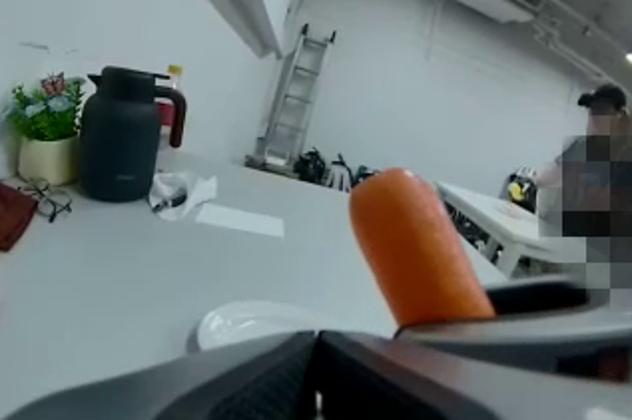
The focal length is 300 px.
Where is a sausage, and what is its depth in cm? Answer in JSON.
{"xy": [419, 251], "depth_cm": 12.1}
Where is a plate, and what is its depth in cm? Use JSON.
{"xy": [256, 323], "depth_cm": 29.0}
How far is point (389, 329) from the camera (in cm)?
34.0
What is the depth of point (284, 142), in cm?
366.2
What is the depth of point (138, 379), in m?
0.06
